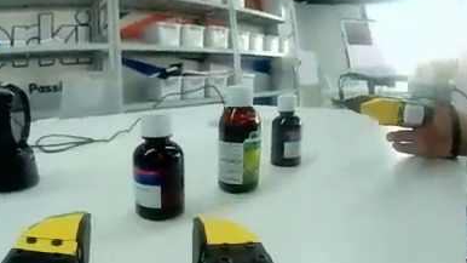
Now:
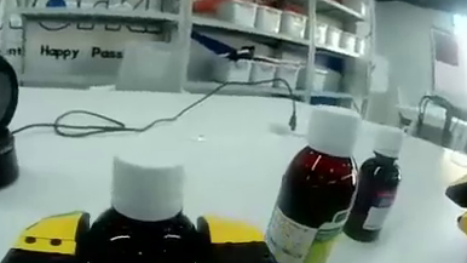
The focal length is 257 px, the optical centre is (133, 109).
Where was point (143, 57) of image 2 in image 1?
[81, 86]
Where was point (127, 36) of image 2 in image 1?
[61, 70]
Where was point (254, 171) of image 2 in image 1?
[202, 149]
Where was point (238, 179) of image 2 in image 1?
[193, 154]
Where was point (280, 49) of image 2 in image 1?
[206, 61]
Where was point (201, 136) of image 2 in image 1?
hidden
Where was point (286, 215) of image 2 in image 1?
[226, 142]
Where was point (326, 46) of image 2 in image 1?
[250, 52]
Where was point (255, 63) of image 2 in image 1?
[185, 78]
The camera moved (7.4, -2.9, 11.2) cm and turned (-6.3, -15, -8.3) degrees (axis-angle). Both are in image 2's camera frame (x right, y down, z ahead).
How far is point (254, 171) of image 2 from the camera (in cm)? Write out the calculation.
In image 1: (202, 149)
Lens distortion: too large to triangulate
Depth by eye ≈ 29.0 cm
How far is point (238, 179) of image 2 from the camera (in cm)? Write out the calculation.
In image 1: (193, 154)
Lens distortion: too large to triangulate
Depth by eye ≈ 26.8 cm
